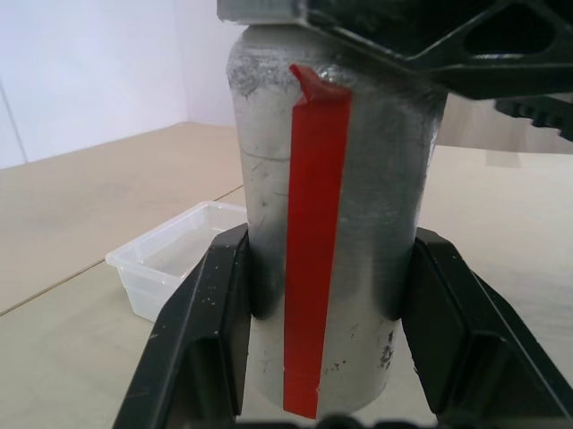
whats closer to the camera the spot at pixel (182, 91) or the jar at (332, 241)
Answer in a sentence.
Between the jar at (332, 241) and the spot at pixel (182, 91), the nearer to the camera turns out to be the jar at (332, 241).
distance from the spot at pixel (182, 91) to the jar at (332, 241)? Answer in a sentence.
The distance separating the spot at pixel (182, 91) and the jar at (332, 241) is roughly 90.4 centimetres.
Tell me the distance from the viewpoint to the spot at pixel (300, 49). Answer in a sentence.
Measured from the camera, the spot at pixel (300, 49) is 5.9 centimetres away.
